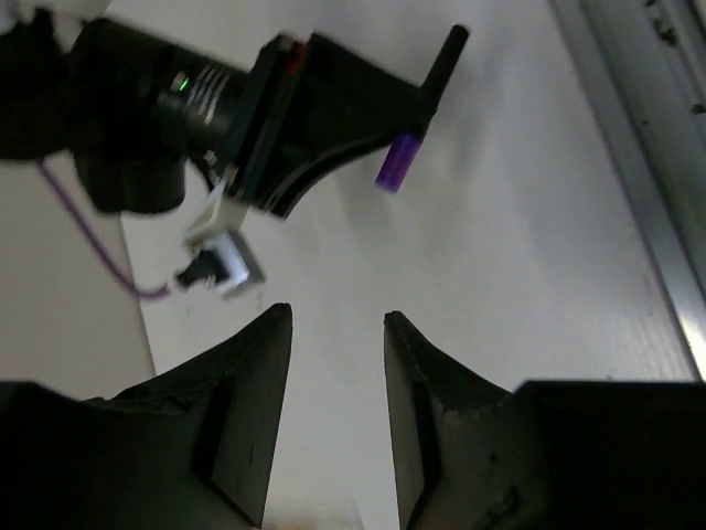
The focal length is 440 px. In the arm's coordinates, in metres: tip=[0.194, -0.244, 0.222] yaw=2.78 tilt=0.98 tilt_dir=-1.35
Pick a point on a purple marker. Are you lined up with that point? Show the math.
Purple marker: at (405, 146)
Where the gripper would land if lowered straight down: (534, 267)
Error right in the image ≈ -0.043 m
Error up in the image ≈ 0.076 m
Image right, in the arm's axes = (cos(yaw), sin(yaw)) = (cos(2.78), sin(2.78)) = (-0.935, 0.354)
Image up, in the arm's axes = (-sin(yaw), cos(yaw)) = (-0.354, -0.935)
Move = error right × image right + error up × image up = -0.043 × (-0.935, 0.354) + 0.076 × (-0.354, -0.935) = (0.013, -0.086) m
Target = tip + move = (0.194, -0.244) + (0.013, -0.086) = (0.207, -0.330) m
Distance to move = √(0.013² + (-0.086)²) = 0.087 m
Lined up (within 0.02 m)? 0.087 ≥ 0.02, so no
